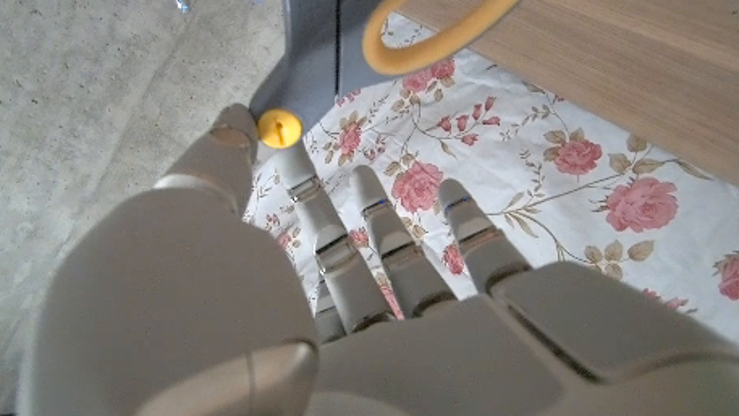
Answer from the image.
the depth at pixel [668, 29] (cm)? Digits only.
31.2
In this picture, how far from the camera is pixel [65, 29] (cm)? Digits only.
65.1
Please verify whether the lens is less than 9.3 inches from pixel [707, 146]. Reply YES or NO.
NO
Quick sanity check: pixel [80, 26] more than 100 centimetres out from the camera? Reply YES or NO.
NO
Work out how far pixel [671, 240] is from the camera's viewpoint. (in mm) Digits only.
432
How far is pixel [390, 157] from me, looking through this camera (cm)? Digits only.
64.9
